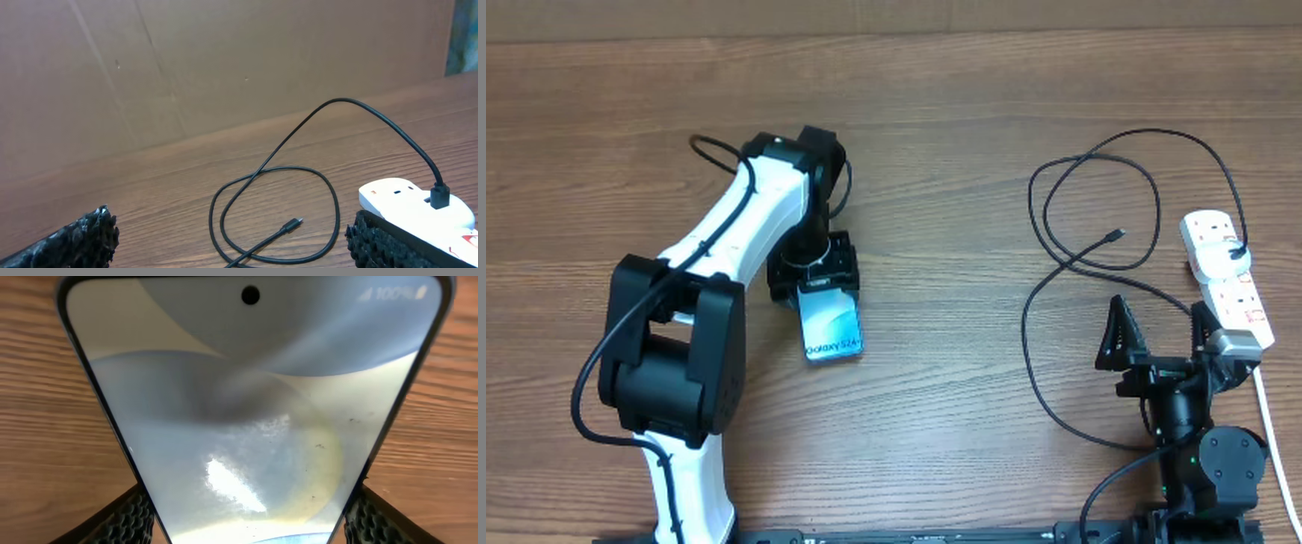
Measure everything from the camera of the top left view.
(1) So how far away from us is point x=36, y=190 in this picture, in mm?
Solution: It's about 621 mm away.
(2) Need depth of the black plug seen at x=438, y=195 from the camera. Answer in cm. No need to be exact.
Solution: Close to 21 cm.
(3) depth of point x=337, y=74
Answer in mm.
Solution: 587 mm or so.
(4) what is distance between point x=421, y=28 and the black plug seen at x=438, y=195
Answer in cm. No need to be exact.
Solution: Best guess: 51 cm.
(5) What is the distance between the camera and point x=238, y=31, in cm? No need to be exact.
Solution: It's roughly 55 cm from the lens.
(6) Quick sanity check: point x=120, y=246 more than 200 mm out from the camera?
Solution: yep
